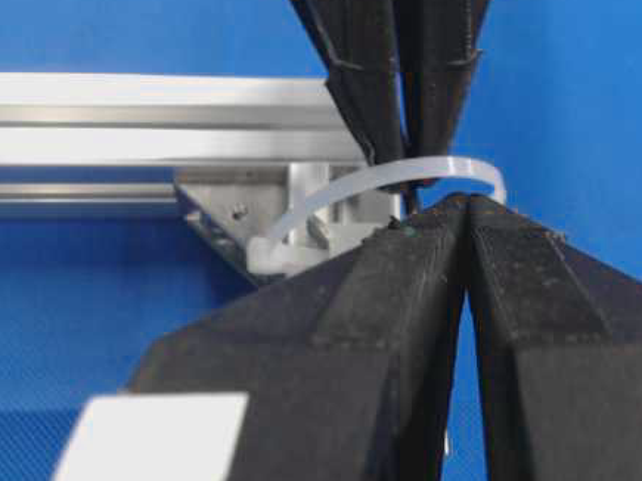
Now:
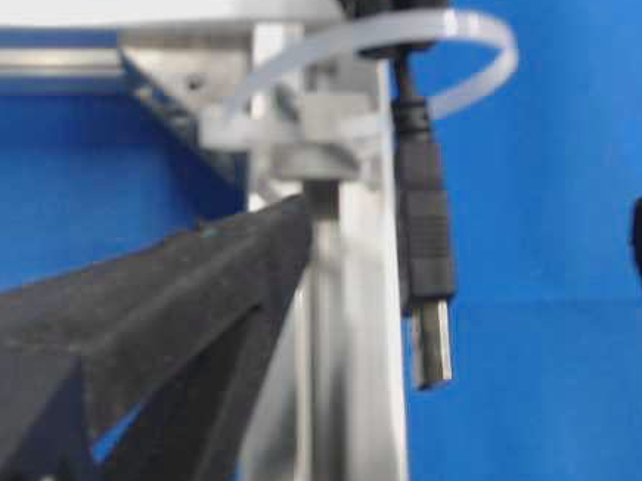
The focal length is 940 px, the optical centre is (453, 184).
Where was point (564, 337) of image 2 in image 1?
hidden
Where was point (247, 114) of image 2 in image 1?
[285, 243]
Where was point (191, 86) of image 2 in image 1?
[234, 215]
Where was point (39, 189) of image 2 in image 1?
[101, 301]
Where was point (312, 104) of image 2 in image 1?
[338, 234]
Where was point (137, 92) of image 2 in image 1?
[188, 217]
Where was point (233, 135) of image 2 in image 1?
[275, 261]
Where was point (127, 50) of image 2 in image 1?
[179, 183]
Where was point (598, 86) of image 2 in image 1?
[578, 207]
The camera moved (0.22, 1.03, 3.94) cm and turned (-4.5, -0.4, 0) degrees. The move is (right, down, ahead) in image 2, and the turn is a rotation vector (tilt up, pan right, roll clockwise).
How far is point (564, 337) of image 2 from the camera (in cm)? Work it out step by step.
Same point in image 1: hidden, so can't triangulate
Depth ≈ 21.1 cm
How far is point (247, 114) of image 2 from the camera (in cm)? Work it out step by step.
Same point in image 1: (285, 243)
Lens distortion: small
Corrected for the turn = (285, 243) rotated by (4.5, 0.4, 0) degrees = (292, 169)
Disparity in y = 169 - 114 = 55 px
Pixels from centre = 169 - 184 = -15 px
Depth = (focal length · move down - pixels from centre · move ahead) / disparity = (940 · 1.03 - (-15) · 3.94) / 55 = (968.2 - (-59.1)) / 55 = 1027.3 / 55 = 18.7 cm
